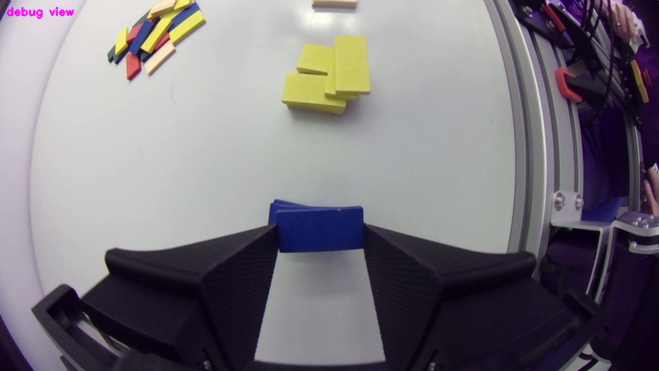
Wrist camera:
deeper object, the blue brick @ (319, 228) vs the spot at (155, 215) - the spot at (155, 215)
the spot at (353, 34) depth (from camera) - 17.2 centimetres
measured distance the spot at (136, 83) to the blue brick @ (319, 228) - 24.2 centimetres
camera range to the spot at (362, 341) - 14.9 centimetres
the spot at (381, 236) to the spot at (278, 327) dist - 12.4 centimetres
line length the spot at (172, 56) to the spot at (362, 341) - 31.4 centimetres
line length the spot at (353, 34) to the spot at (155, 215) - 23.4 centimetres
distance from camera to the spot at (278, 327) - 15.4 centimetres
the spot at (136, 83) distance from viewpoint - 18.5 centimetres
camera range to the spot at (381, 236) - 10.4 centimetres
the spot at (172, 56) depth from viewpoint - 18.3 centimetres
